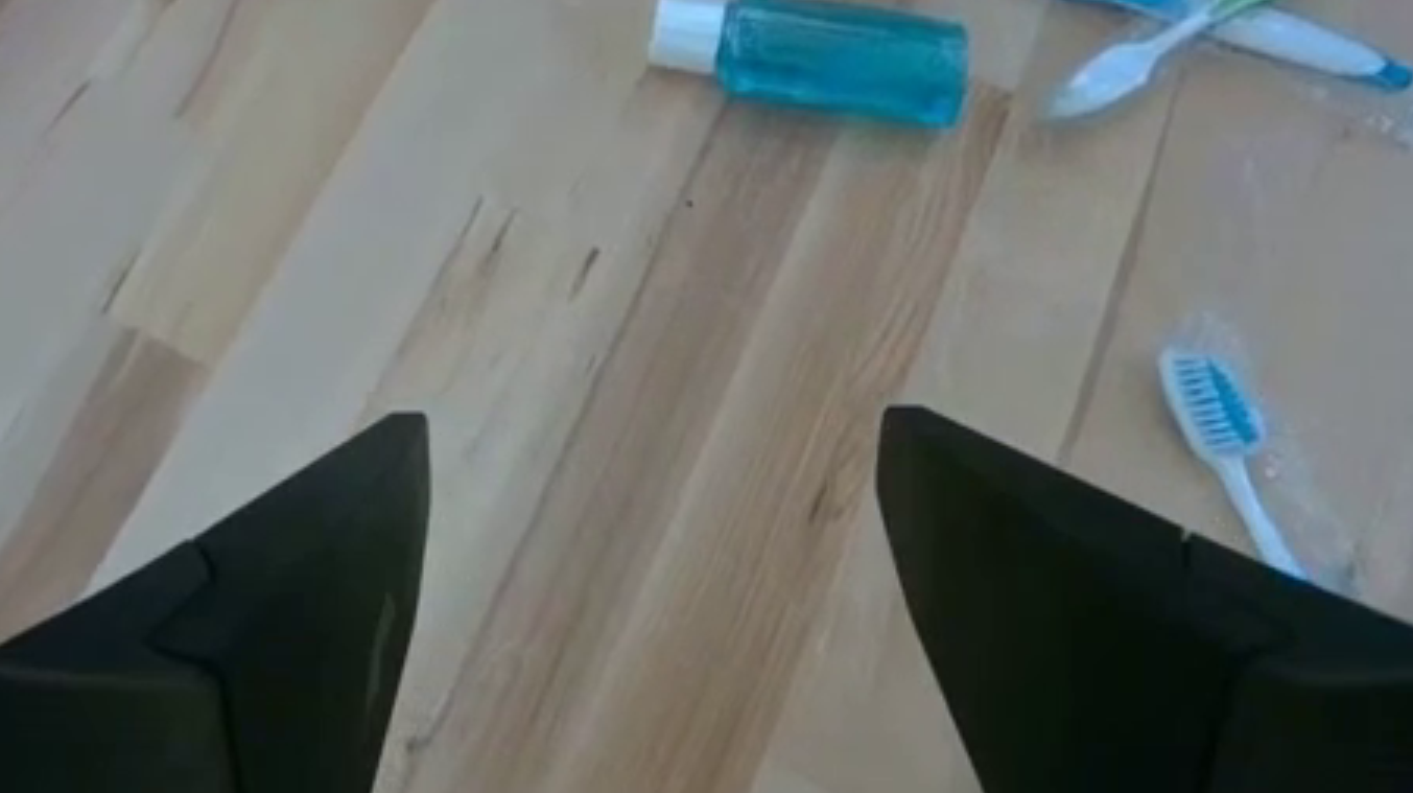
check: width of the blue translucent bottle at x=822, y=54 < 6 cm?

yes

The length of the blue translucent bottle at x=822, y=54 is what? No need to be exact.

~9 cm

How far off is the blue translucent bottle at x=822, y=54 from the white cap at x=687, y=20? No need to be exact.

~4 cm

